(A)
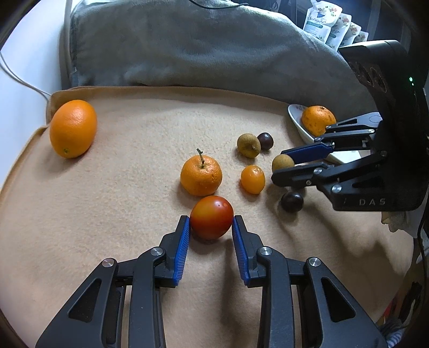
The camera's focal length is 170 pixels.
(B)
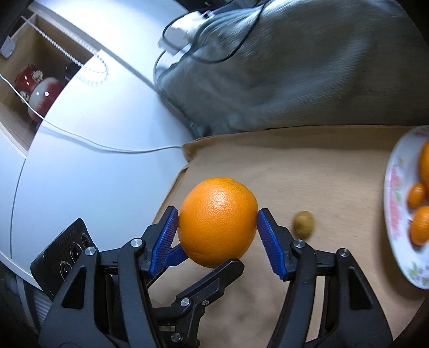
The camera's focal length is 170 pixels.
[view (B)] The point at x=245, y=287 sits 172 mm from the camera.
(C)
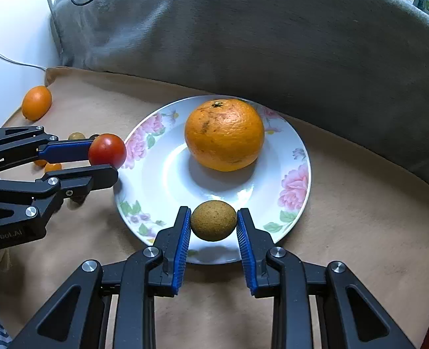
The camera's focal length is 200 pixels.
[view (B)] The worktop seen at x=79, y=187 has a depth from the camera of 263 mm.
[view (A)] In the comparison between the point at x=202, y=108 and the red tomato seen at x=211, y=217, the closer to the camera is the red tomato seen at x=211, y=217.
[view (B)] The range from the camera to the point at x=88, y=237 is 124 mm.
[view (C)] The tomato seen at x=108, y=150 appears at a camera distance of 130 mm.
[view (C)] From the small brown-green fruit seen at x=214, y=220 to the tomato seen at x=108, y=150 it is 88 mm.
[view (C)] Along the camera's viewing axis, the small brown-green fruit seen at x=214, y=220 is 110 mm out.
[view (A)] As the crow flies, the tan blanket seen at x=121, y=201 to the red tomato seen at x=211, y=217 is 81 mm.
